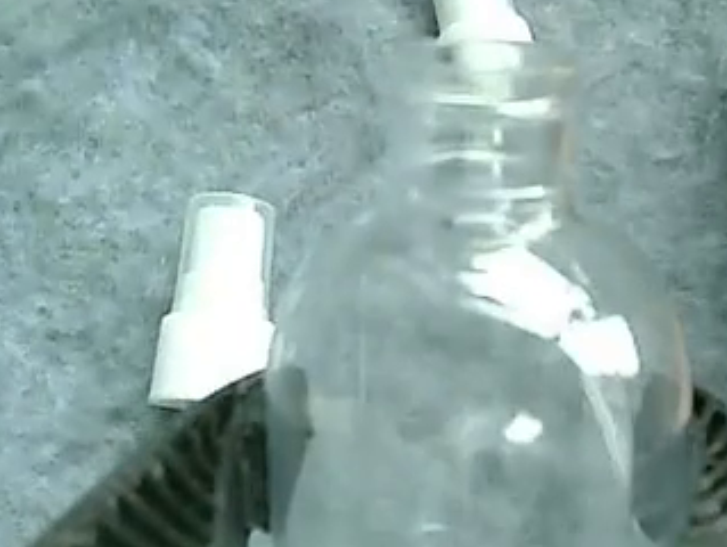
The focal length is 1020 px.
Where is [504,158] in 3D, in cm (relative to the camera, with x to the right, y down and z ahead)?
(1.5, -1.3, 11.1)

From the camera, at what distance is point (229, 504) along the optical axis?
10.7 cm

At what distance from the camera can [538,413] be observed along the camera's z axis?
0.109m

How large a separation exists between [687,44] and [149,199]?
0.445ft

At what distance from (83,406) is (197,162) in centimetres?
5.7

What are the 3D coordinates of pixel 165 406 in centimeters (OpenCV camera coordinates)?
(-3.8, 2.6, 20.5)

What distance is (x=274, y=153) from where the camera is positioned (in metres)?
0.230

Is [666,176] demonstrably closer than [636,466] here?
No

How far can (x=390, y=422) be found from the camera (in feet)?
0.366

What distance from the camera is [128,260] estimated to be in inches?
8.62

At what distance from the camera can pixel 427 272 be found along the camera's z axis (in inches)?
4.40

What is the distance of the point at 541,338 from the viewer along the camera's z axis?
4.31 inches

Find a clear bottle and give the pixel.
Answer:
(466, 345)

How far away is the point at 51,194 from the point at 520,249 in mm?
140

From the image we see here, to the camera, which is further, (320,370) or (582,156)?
(582,156)

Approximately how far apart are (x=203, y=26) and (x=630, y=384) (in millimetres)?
160

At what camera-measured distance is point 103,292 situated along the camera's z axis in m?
0.216
